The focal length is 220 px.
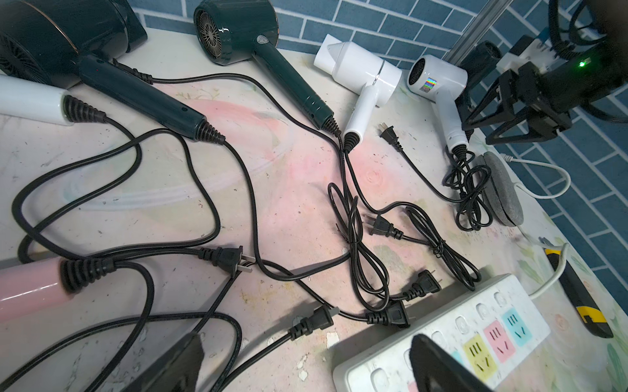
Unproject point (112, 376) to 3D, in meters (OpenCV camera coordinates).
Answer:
(-0.142, 0.113, 0.159)

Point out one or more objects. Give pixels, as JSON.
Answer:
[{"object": "green light", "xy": [581, 63]}]

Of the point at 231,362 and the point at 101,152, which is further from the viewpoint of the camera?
the point at 101,152

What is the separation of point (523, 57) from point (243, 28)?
402 mm

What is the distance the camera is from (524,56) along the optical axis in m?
0.32

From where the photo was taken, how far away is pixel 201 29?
0.32 metres

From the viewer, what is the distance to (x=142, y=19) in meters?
0.34

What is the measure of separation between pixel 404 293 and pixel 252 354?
0.18 m

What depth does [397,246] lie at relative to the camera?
30.0 cm

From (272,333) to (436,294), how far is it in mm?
214

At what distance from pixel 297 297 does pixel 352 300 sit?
6.3 cm

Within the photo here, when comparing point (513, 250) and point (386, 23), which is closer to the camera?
point (513, 250)

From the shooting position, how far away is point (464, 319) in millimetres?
246

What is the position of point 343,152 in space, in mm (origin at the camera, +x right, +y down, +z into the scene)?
(56, -81, 332)

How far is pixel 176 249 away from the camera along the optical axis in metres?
0.21

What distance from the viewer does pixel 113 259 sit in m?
0.18

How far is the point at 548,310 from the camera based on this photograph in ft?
1.13

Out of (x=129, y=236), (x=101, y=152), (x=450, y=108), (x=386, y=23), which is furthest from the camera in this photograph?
(x=386, y=23)
